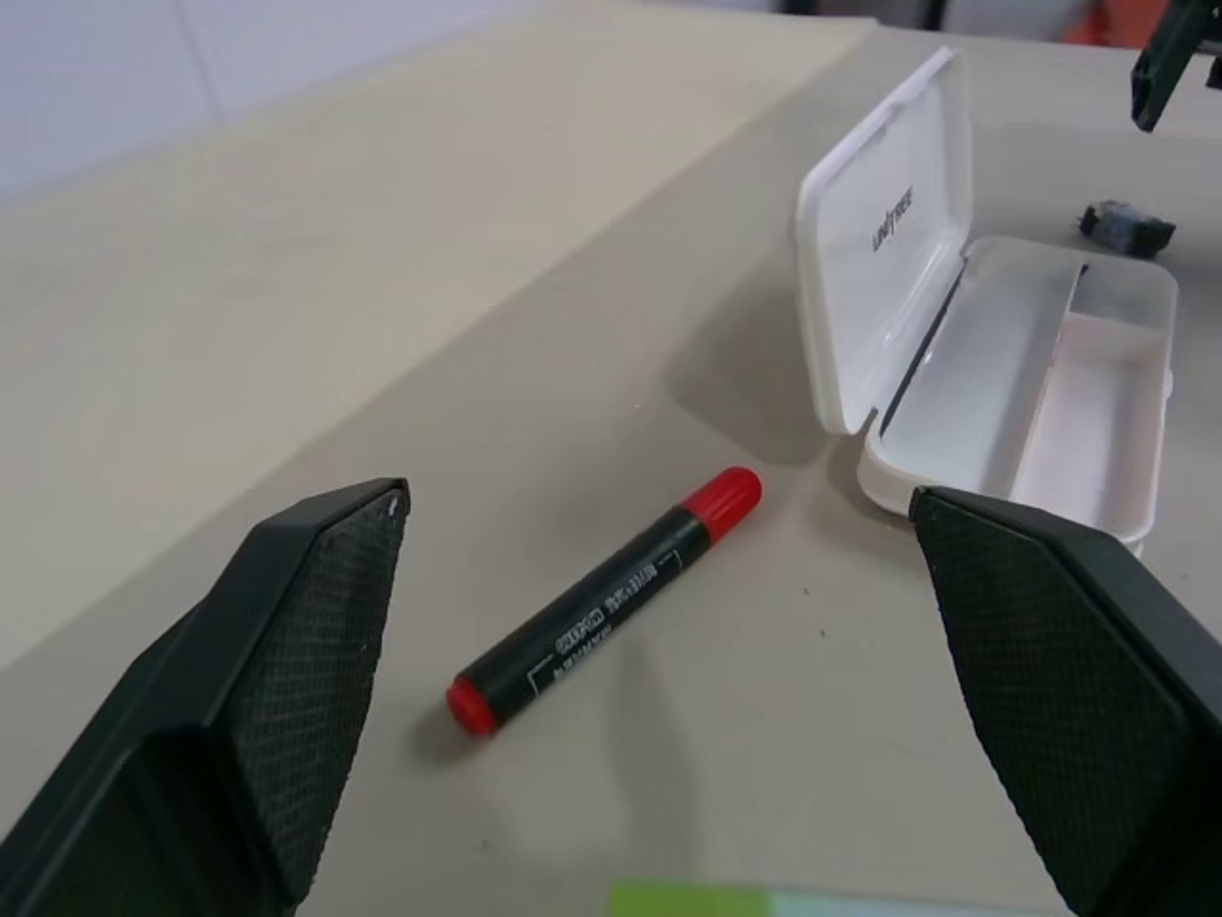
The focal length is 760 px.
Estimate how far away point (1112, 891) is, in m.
0.06
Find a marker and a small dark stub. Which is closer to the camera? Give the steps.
Marker: at (608, 598), depth ≈ 20.7 cm
Small dark stub: at (1127, 228), depth ≈ 35.3 cm
Depths: 20.7 < 35.3
Answer: marker
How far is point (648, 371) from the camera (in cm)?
30.2
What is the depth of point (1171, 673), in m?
0.06
